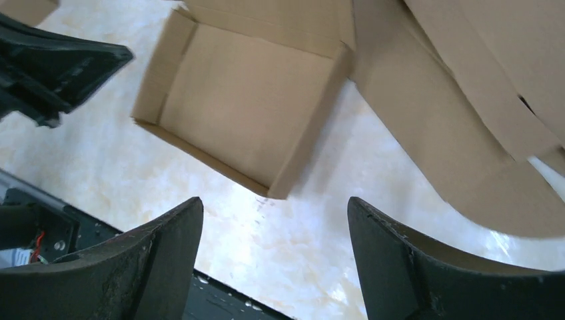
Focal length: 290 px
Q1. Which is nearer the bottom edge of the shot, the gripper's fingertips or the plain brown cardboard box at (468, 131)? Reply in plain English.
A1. The gripper's fingertips are nearer the bottom of the shot than the plain brown cardboard box at (468, 131).

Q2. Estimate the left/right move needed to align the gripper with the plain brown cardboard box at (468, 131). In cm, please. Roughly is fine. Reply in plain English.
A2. Compared with the fingertips, the plain brown cardboard box at (468, 131) sits off to the side by 14 cm right.

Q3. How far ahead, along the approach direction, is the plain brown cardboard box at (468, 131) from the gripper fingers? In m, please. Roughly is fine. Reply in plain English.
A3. Projected onto the approach axis, the distance from the fingertips to the plain brown cardboard box at (468, 131) comes to 0.07 m.

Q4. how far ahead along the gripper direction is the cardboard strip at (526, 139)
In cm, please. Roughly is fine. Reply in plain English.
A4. The axial distance from the jaws to the cardboard strip at (526, 139) is 5 cm.

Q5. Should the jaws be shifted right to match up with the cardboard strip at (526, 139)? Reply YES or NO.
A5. YES

